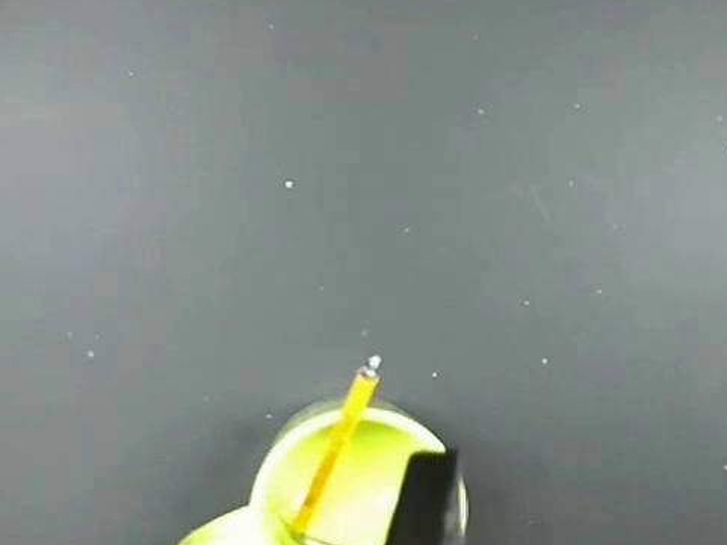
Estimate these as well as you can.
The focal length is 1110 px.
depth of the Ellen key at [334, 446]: 49.6cm.
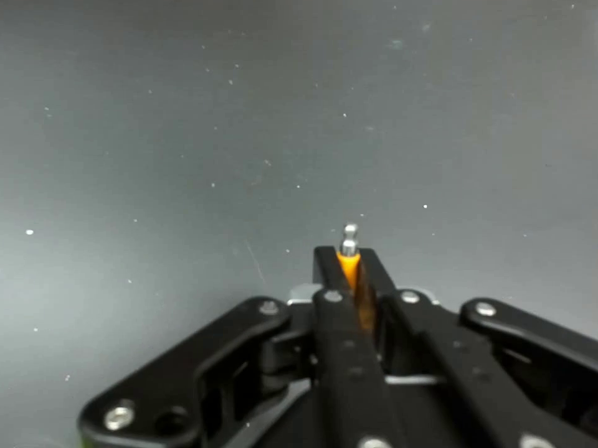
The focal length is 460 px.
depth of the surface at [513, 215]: 28.3cm.
